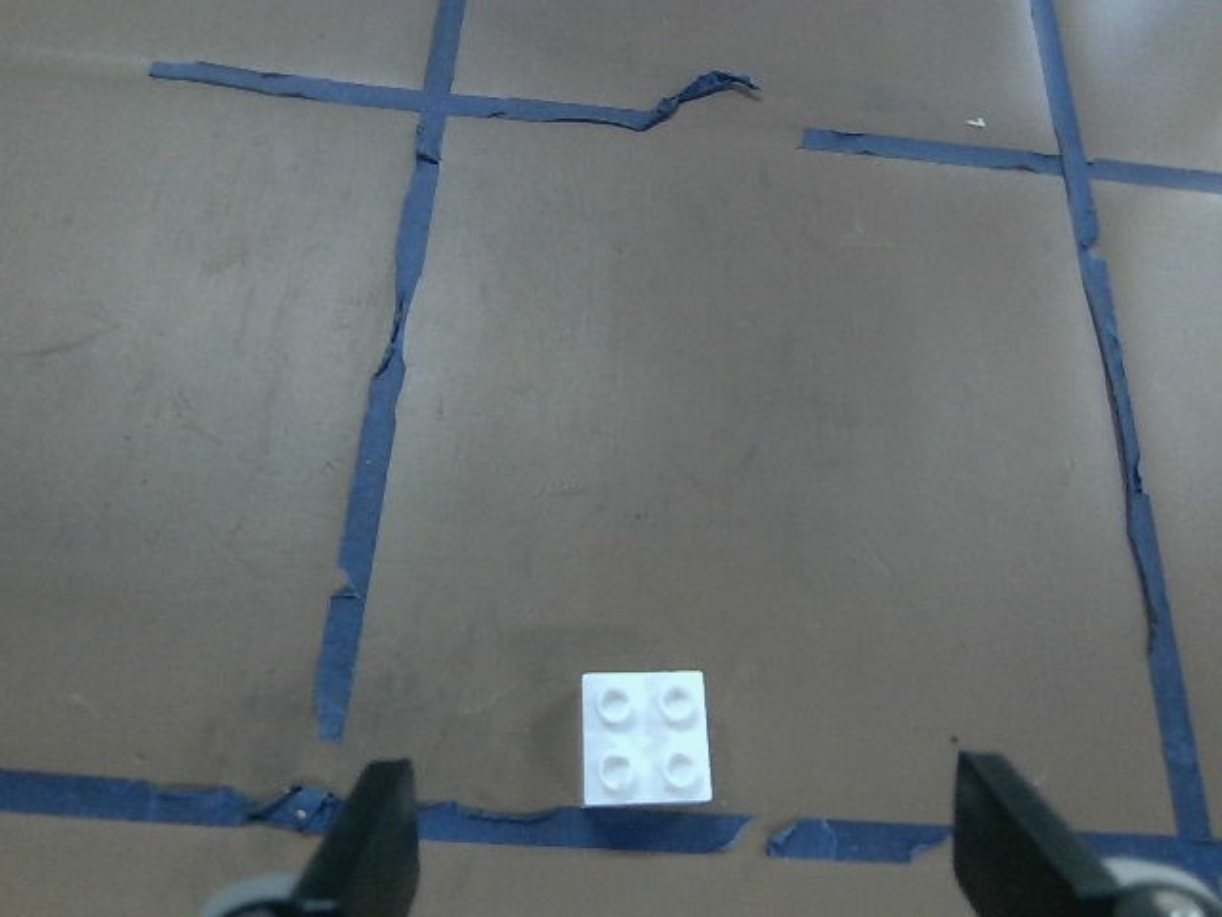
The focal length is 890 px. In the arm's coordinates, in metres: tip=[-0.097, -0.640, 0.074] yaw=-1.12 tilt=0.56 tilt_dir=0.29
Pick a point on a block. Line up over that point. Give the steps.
Block: pixel (642, 717)
Spot straight below the gripper: (641, 805)
Offset right in the picture: about 0.001 m
Offset up in the picture: about 0.022 m
Picture right, in the arm's axes = (cos(yaw), sin(yaw)) = (cos(-1.12), sin(-1.12)) = (0.436, -0.900)
Picture up, in the arm's axes = (-sin(yaw), cos(yaw)) = (0.900, 0.436)
Move = offset right * picture right + offset up * picture up = 0.001 * (0.436, -0.900) + 0.022 * (0.900, 0.436) = (0.020, 0.009) m
New position = tip + move = (-0.097, -0.640) + (0.020, 0.009) = (-0.077, -0.631) m
Length of the move = sqrt(0.020^2 + 0.009^2) = 0.022 m
Lined up already (within 0.02 m)? 0.022 >= 0.02, so no
